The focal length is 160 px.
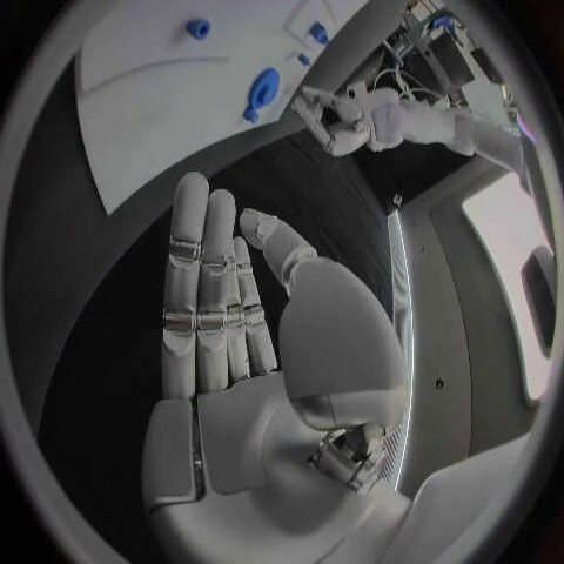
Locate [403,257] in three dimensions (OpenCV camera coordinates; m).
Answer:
(1.900, -0.286, 1.925)

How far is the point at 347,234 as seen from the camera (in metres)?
1.352

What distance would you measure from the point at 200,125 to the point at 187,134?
2.0cm

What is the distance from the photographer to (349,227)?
1414mm

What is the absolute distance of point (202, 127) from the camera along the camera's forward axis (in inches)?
6.02

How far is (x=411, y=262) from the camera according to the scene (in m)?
1.816

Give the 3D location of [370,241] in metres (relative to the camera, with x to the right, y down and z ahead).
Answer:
(1.118, -0.385, 1.678)

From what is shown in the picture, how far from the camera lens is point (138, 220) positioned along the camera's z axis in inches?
6.46

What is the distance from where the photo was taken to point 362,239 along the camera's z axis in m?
1.546

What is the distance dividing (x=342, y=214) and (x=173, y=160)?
4.881 feet

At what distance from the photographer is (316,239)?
106.7 cm

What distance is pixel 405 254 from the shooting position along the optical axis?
77.03 inches

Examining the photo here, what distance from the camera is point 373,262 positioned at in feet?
5.242

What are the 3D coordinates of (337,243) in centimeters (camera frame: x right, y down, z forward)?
(49.4, -24.7, 122.2)
